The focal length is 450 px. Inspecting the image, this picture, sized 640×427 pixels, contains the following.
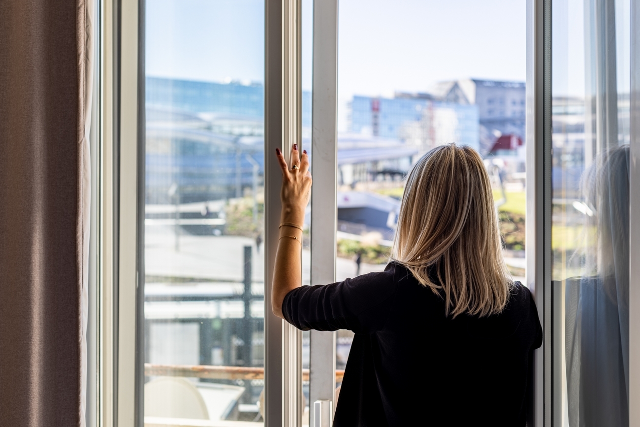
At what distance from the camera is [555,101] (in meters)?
1.04

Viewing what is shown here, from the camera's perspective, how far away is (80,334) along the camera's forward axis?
1.08 metres

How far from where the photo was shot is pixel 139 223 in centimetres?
125

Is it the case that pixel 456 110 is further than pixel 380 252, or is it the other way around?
pixel 380 252

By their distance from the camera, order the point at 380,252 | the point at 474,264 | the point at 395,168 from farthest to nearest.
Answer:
the point at 380,252 → the point at 395,168 → the point at 474,264

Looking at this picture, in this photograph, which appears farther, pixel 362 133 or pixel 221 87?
pixel 362 133

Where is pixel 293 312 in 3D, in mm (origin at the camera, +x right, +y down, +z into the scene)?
(-59, 217, 979)

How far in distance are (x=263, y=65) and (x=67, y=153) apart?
0.53 m

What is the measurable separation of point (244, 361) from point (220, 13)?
94cm

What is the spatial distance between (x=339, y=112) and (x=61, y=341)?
35.2 inches

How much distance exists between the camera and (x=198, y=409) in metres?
1.25

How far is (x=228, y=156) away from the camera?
1.20 meters

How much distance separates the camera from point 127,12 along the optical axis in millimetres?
1242

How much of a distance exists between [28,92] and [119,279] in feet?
1.71

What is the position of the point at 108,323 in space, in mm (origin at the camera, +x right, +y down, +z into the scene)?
(-581, 303, 1234)

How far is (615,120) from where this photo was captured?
3.05 ft

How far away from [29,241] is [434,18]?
60.9 inches

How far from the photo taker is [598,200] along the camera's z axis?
3.16ft

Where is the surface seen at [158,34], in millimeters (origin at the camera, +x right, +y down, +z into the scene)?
(-441, -490, 1228)

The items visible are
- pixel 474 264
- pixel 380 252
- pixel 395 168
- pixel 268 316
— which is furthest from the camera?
pixel 380 252

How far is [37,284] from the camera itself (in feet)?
3.54

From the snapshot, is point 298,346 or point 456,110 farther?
point 456,110

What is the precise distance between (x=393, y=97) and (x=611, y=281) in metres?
1.52
